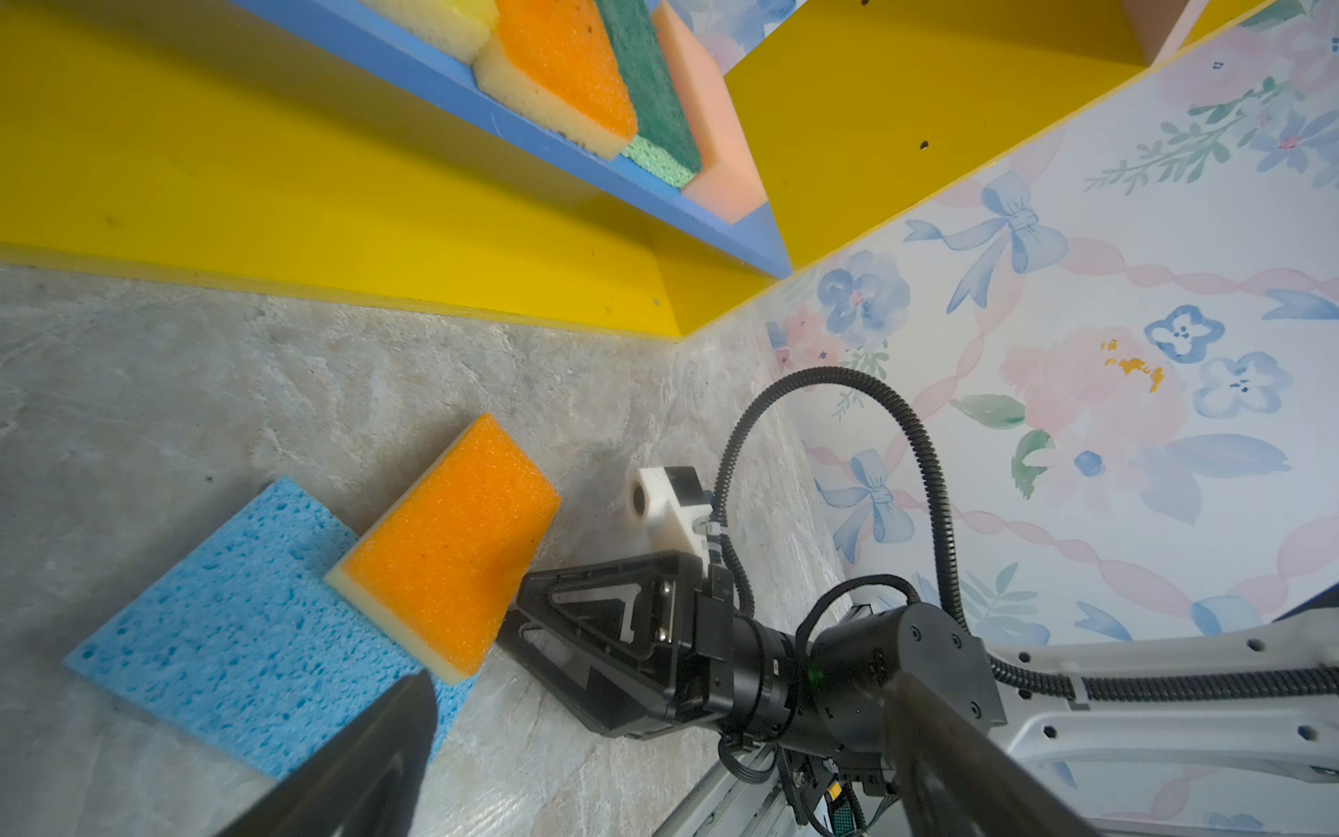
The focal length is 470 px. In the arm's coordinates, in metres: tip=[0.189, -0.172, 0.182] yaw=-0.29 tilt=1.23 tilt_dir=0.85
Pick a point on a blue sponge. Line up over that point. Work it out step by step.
Blue sponge: at (239, 623)
Spot straight below the gripper: (324, 726)
Error right in the picture ≈ -0.042 m
Error up in the picture ≈ 0.028 m
Picture right, in the arm's axes = (cos(yaw), sin(yaw)) = (cos(-0.29), sin(-0.29)) = (0.958, -0.286)
Picture up, in the arm's axes = (-sin(yaw), cos(yaw)) = (0.286, 0.958)
Move = error right · picture right + error up · picture up = -0.042 · (0.958, -0.286) + 0.028 · (0.286, 0.958) = (-0.032, 0.039) m
Target = tip + move = (0.189, -0.172) + (-0.032, 0.039) = (0.157, -0.133) m
Distance to move = √((-0.032)² + 0.039²) = 0.050 m
Lined up already (within 0.02 m)? 0.050 ≥ 0.02, so no
